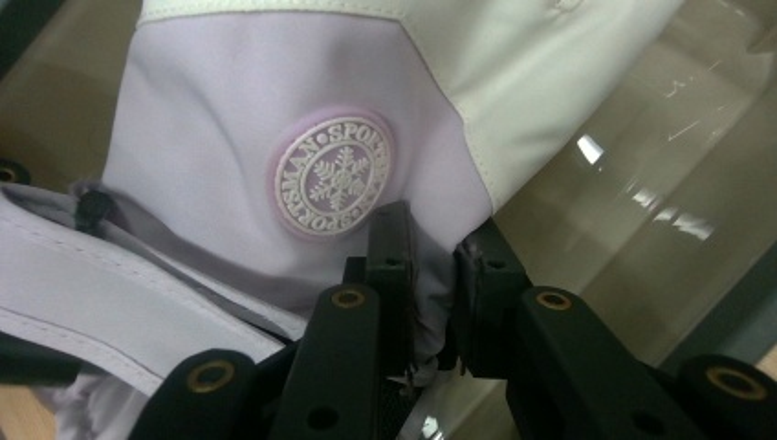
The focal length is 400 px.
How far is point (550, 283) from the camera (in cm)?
14.5
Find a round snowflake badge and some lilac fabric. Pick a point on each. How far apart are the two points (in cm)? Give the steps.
Round snowflake badge: at (334, 173), depth ≈ 8.4 cm
Lilac fabric: at (211, 156), depth ≈ 8.1 cm
Gap in the image plane ≈ 2.5 cm
Depth gap = 8.4 − 8.1 = 0.3 cm
Distance = √(gap in the image plane² + depth gap²) = √(2.5² + 0.3²) = 2.5 cm
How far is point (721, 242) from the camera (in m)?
0.137
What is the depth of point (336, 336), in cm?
6.0
